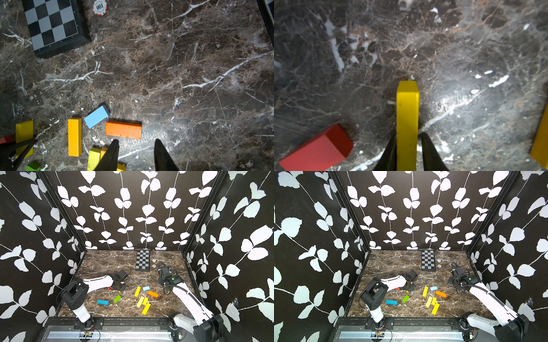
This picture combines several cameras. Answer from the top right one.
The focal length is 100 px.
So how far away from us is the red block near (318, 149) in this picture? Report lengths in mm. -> Around 86 mm.
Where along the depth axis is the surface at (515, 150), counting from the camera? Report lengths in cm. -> Around 10.0 cm.
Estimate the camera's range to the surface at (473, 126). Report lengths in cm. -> Around 9.5 cm.
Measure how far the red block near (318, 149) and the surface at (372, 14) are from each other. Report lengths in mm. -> Around 118 mm.
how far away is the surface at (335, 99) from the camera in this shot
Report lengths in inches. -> Around 3.6 in.
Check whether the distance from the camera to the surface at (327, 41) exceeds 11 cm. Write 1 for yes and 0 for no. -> 0
